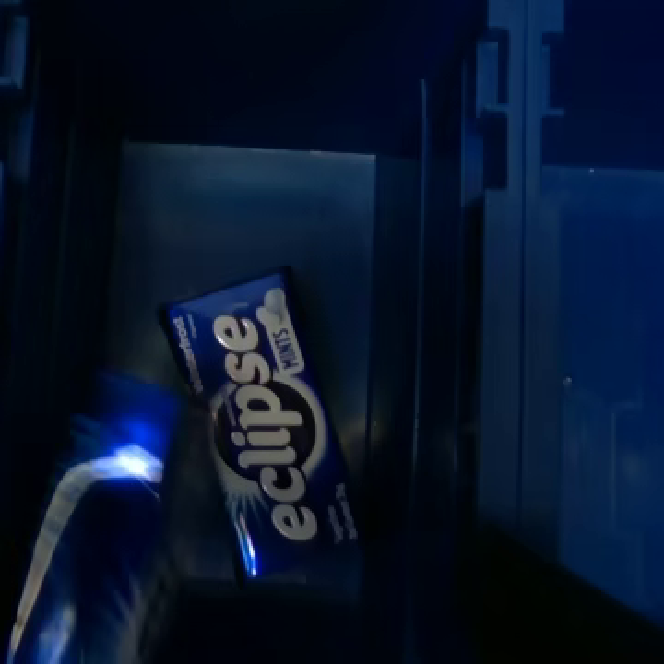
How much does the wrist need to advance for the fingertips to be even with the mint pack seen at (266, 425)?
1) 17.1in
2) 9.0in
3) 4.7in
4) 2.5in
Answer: 4) 2.5in
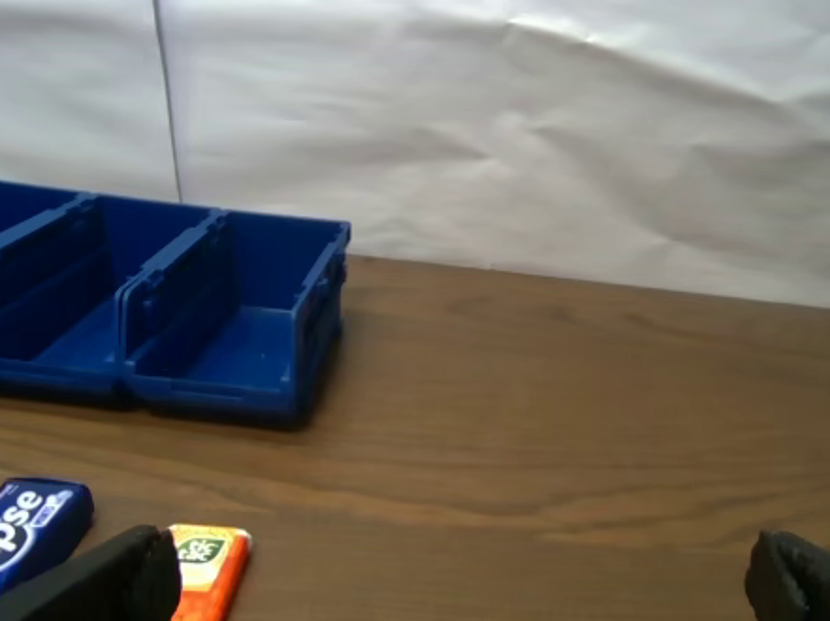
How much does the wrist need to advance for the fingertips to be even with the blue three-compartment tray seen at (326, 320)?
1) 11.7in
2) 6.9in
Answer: 1) 11.7in
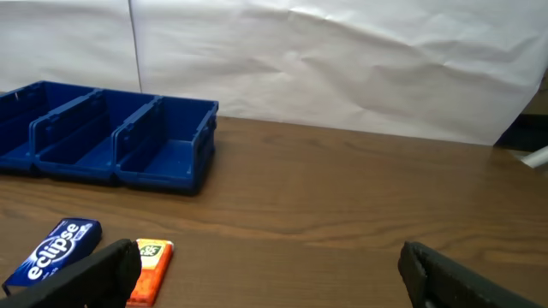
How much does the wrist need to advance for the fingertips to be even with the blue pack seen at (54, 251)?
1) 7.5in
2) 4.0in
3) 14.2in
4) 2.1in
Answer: 2) 4.0in
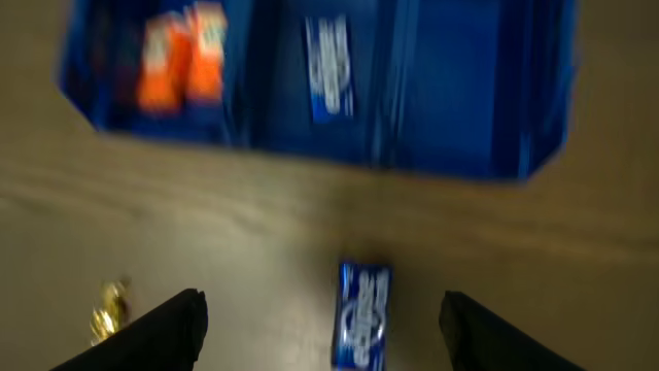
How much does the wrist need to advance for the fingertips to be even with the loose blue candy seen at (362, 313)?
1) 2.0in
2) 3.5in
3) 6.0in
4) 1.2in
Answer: 2) 3.5in
